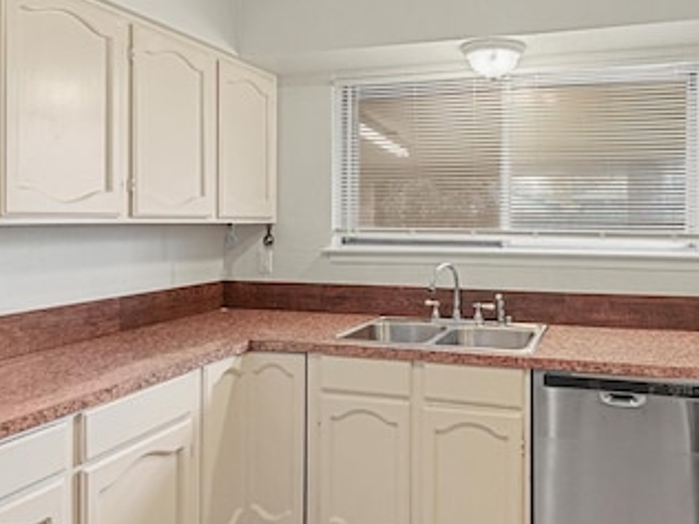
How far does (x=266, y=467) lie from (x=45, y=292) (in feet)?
3.39

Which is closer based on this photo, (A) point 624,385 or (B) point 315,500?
(A) point 624,385

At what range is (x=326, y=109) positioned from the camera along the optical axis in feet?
10.2

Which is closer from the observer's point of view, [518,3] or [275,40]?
[518,3]

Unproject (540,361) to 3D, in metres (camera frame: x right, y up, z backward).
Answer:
(0.66, -0.34, -2.03)

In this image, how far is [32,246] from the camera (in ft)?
7.92

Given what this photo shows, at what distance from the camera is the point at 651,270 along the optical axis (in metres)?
2.45

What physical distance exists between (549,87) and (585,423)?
1.51 metres

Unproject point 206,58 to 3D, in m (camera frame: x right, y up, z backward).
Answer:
(-0.58, 0.88, -2.74)

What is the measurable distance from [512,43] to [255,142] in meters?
1.32

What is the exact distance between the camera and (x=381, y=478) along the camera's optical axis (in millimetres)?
2349

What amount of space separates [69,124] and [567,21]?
180cm

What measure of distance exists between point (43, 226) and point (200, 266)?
0.87 meters

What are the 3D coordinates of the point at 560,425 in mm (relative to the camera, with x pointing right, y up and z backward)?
(728, -558, -2028)

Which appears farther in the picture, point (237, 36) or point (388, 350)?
point (237, 36)

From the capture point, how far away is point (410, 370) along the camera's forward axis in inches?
88.9

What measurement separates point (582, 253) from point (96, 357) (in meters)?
1.92

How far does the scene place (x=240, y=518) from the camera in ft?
8.44

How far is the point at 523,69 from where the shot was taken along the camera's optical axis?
2.68 meters

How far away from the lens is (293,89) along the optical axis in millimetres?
3181

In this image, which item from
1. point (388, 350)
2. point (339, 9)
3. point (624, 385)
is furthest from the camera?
point (339, 9)

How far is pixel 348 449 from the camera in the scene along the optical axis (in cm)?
240

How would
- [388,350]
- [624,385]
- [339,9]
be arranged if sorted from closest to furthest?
[624,385]
[388,350]
[339,9]
